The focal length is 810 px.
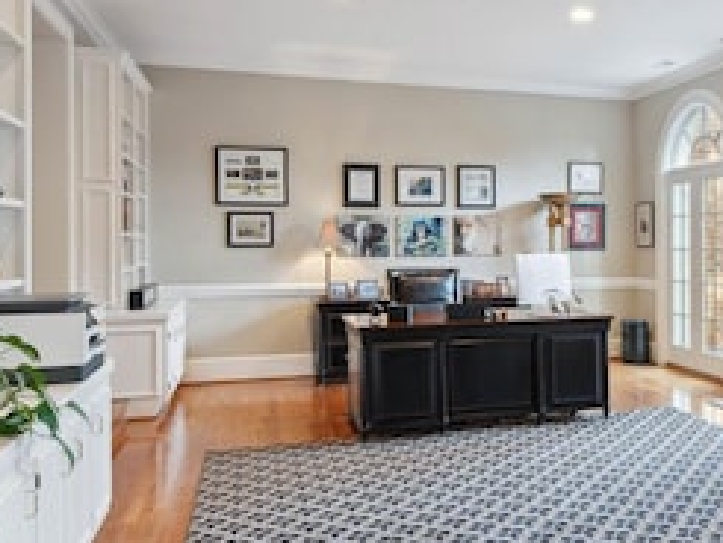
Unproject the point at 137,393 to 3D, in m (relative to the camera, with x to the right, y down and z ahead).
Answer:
(-1.43, 0.82, 6.10)

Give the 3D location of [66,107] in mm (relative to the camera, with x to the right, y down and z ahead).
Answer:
(-1768, -1051, 5705)

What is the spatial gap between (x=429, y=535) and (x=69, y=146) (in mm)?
3550

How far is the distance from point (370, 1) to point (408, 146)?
251 cm

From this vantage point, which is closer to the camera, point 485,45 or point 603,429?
point 603,429

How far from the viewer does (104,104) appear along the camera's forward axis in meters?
6.06

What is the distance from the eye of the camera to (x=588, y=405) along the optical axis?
5.54 m

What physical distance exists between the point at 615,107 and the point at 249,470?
5.57 m

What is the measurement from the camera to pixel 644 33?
5.93m

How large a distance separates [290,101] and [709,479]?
520 centimetres

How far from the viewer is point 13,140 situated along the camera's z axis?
3.68 m

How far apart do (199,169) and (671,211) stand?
4.42 meters

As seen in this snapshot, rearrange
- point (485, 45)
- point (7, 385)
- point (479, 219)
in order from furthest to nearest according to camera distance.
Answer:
point (479, 219), point (485, 45), point (7, 385)

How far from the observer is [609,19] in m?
5.59

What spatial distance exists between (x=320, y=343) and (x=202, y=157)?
1.96 metres

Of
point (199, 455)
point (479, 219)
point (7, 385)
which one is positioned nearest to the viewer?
point (7, 385)

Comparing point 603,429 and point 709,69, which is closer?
point 603,429

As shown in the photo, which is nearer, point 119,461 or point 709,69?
point 119,461

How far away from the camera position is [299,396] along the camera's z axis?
6.92 meters

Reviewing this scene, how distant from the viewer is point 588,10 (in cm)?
541

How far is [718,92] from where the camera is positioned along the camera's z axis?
661 cm

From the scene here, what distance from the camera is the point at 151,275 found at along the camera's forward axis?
771cm

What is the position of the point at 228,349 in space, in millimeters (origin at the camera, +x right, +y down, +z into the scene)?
(-1084, 689, 7835)
